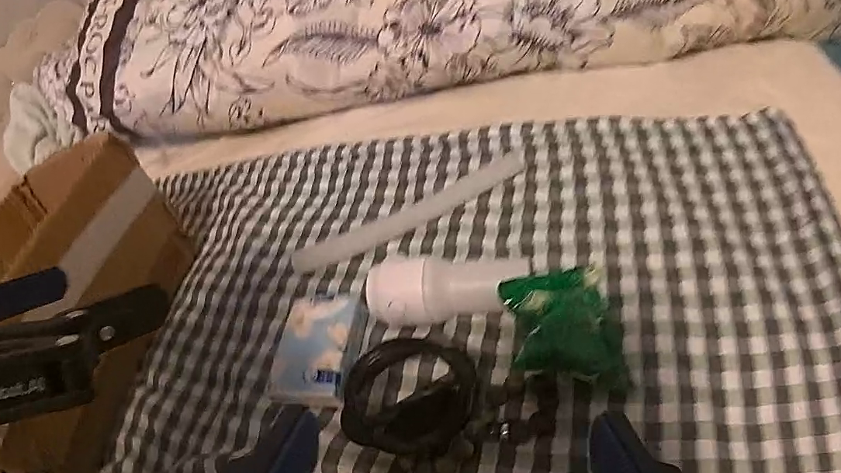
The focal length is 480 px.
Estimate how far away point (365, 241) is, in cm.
35.7
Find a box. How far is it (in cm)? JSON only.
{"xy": [87, 210], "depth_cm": 28.0}
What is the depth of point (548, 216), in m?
0.329
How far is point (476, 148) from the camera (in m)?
0.389
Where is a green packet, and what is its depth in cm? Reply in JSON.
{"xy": [573, 336], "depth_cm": 24.4}
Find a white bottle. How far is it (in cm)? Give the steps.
Pixel: (406, 290)
Edges: (447, 261), (449, 317)
Apparent size = sqrt((449 - 447)^2 + (317 - 261)^2) = 56 px
Physical size: about 3.4 cm
Distance = focal length * physical size / apparent size = 480 * 3.4 / 56 = 29.1 cm
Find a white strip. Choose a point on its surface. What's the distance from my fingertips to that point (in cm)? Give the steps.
Where the fingertips would meet: pixel (459, 420), depth: about 12.9 cm
White strip: pixel (504, 168), depth: about 36.4 cm
Forward = object depth - fingertip depth = 36.4 - 12.9 = 23.5 cm
Right of the fingertips: about 3.7 cm
Down from the fingertips: about -13.0 cm
Total distance = sqrt(forward^2 + right^2 + down^2) = sqrt(23.5^2 + 3.7^2 + (-13.0)^2) = 27.1 cm
